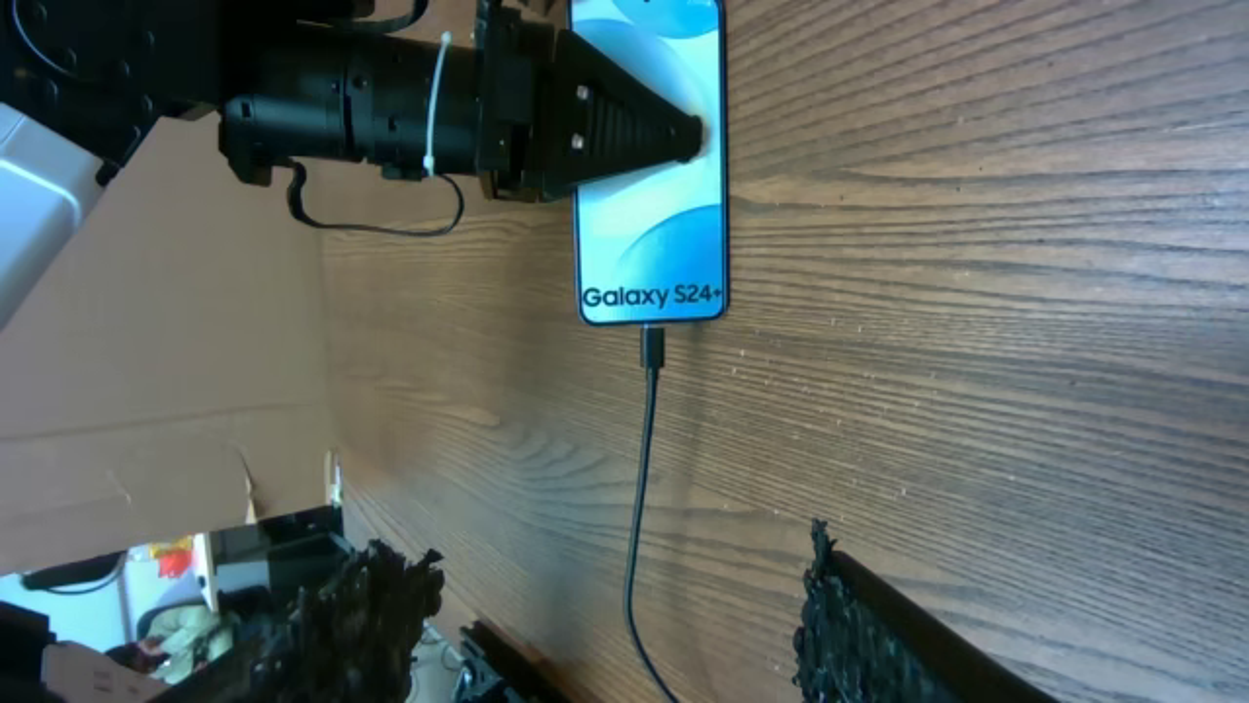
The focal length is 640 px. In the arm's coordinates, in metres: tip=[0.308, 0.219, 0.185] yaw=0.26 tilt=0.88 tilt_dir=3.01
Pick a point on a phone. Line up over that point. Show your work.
Phone: pixel (648, 213)
Spot straight below the gripper: (1030, 399)
Error right in the image: about -0.164 m
Error up in the image: about 0.073 m
Image right, in the arm's axes = (cos(yaw), sin(yaw)) = (cos(0.26), sin(0.26)) = (0.966, 0.257)
Image up, in the arm's axes = (-sin(yaw), cos(yaw)) = (-0.257, 0.966)
Move = error right * image right + error up * image up = -0.164 * (0.966, 0.257) + 0.073 * (-0.257, 0.966) = (-0.177, 0.028) m
Target = tip + move = (0.308, 0.219) + (-0.177, 0.028) = (0.131, 0.247) m
Length of the move = sqrt((-0.177)^2 + 0.028^2) = 0.179 m
Lined up already (within 0.02 m)? 0.179 >= 0.02, so no
